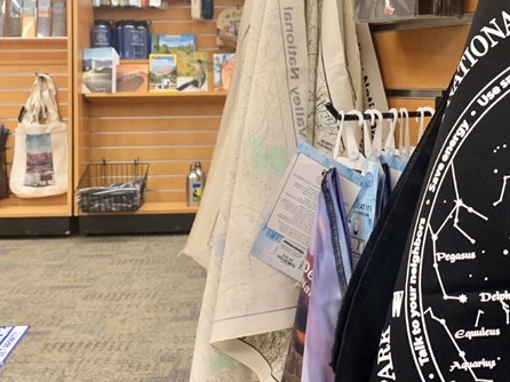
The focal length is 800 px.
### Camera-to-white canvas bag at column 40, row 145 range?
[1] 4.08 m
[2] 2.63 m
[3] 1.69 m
1

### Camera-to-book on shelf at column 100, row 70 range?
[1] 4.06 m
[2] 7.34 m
1

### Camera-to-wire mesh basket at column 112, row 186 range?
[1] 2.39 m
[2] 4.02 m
2

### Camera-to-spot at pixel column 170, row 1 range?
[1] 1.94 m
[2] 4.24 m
2

